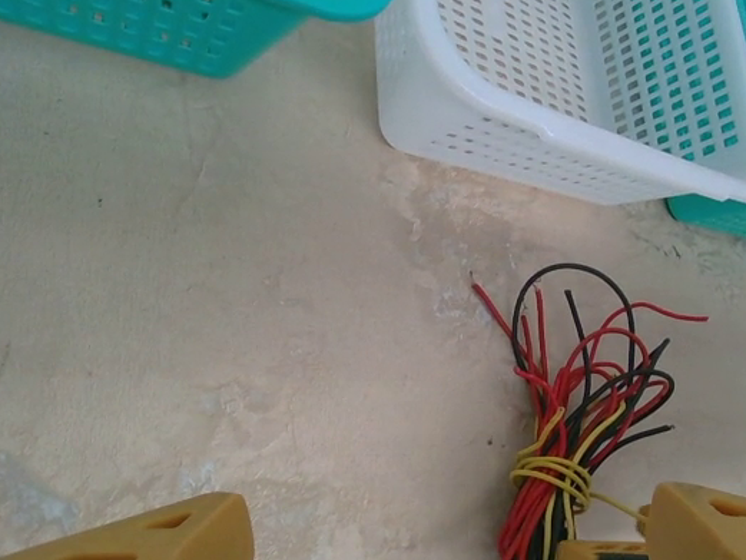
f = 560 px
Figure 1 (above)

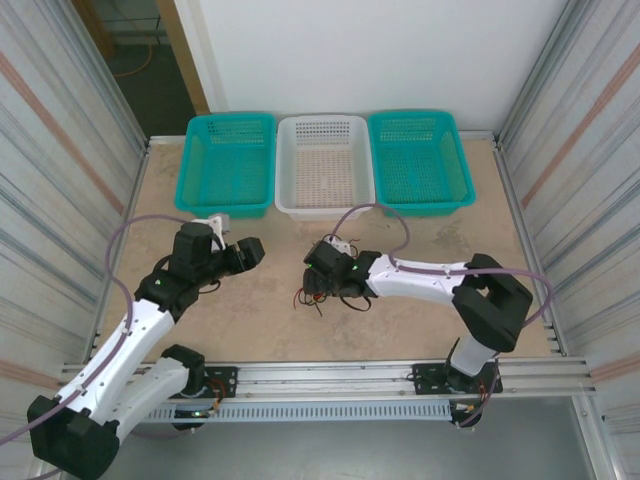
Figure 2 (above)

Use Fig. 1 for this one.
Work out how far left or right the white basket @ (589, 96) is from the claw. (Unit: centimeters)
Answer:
Right 11.3 cm.
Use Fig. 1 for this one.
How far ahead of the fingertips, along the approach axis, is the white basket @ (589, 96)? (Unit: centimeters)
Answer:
About 39.2 cm.
